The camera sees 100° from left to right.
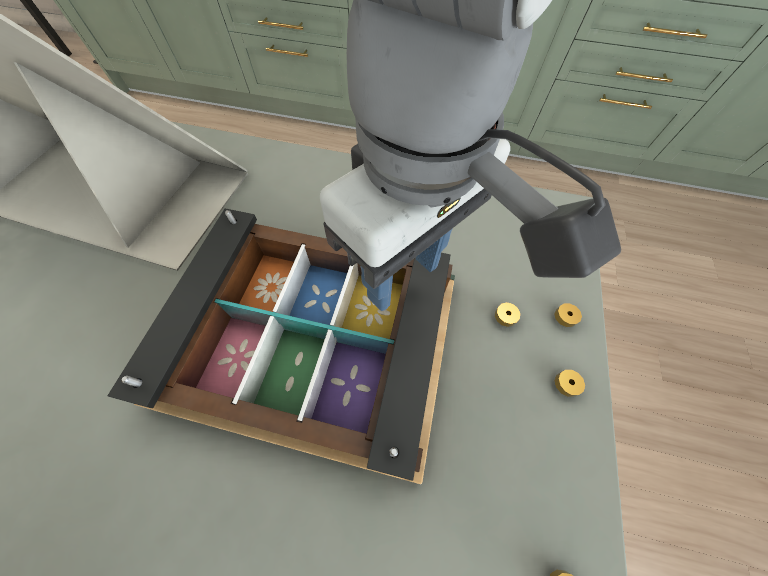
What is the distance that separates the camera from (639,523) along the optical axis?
978 mm

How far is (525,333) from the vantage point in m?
0.39

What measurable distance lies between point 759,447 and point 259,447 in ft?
5.34

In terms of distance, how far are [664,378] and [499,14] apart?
5.074ft

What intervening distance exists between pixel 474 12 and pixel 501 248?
389 millimetres

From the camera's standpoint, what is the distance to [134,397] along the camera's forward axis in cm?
27.8

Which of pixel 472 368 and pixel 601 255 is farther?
pixel 472 368

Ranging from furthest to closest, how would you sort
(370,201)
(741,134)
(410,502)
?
(741,134) → (410,502) → (370,201)

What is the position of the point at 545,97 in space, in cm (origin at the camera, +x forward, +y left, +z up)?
(139.6, -70.2, 82.8)

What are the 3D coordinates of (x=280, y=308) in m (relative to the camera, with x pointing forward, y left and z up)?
(0.338, 0.109, -0.022)

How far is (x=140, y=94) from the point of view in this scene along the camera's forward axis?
6.415 ft

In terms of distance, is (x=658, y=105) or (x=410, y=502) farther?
(x=658, y=105)

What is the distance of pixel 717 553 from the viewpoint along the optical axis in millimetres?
947

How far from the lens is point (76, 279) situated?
419 millimetres

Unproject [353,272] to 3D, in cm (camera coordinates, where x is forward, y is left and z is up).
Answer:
(36.4, 3.5, 1.8)

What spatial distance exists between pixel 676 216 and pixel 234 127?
2352 mm

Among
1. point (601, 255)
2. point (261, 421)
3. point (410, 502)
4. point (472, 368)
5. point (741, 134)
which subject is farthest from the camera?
point (741, 134)

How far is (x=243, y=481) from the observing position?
31.5 centimetres

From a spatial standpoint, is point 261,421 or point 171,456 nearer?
point 261,421

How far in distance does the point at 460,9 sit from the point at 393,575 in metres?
0.39

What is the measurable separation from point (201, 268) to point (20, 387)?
0.24m

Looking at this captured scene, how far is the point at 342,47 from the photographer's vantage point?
1.42m

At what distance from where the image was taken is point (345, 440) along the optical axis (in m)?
0.27
